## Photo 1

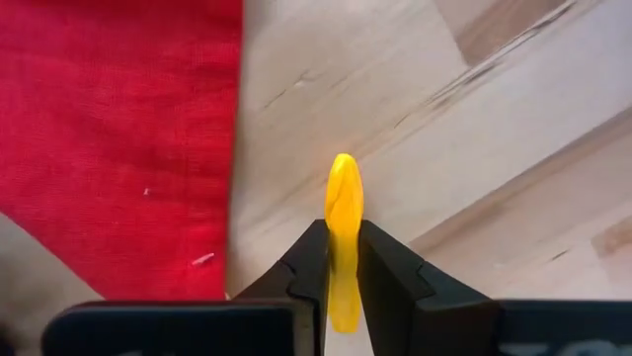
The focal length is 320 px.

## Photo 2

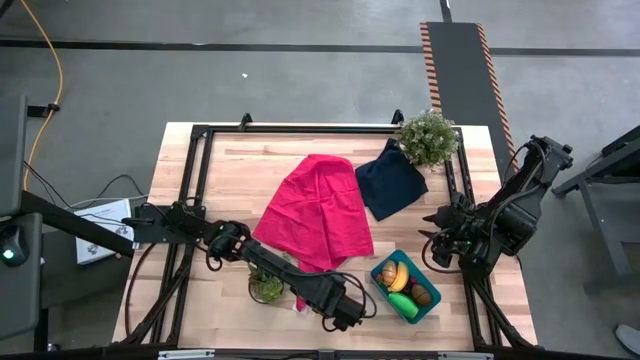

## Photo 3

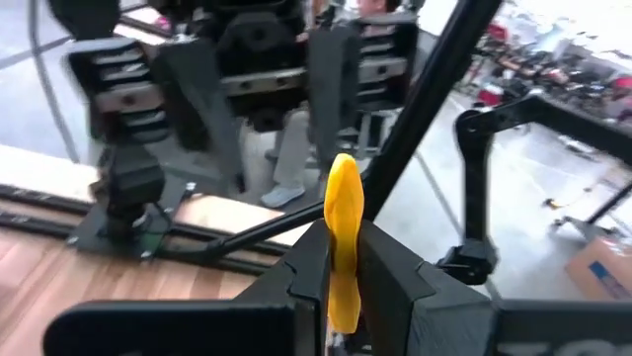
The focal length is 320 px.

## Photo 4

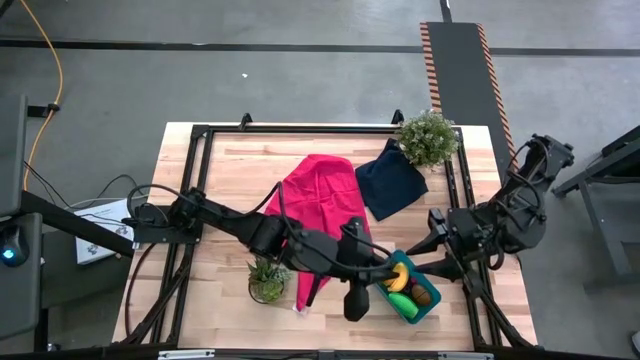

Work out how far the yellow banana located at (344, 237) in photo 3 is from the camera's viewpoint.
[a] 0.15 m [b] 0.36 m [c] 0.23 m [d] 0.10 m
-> [d]
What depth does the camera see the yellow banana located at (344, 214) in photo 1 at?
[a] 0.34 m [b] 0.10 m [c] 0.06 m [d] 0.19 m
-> [b]
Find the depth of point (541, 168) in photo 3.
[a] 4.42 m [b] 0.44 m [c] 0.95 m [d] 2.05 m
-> [a]
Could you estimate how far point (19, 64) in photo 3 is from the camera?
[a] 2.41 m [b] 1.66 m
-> [a]
